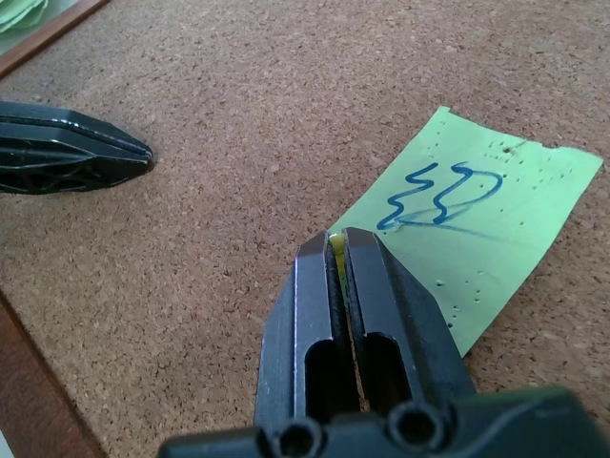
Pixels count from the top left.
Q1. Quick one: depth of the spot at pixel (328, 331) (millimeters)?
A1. 65 mm.

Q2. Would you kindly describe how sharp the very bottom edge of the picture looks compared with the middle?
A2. The very bottom edge looks blurrier than the middle.

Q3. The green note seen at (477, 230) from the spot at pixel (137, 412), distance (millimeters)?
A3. 114 mm.

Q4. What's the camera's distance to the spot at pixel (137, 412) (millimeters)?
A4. 107 mm.

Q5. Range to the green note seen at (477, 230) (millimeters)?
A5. 115 mm.

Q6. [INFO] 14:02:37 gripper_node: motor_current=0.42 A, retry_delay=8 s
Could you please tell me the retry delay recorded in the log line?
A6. The recorded retry delay is 8 s.

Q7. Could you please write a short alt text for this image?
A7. A dark gripper reaches over a cork surface beside a piece of paper with handwriting on it.

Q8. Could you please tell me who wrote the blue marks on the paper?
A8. The photo can't show that.

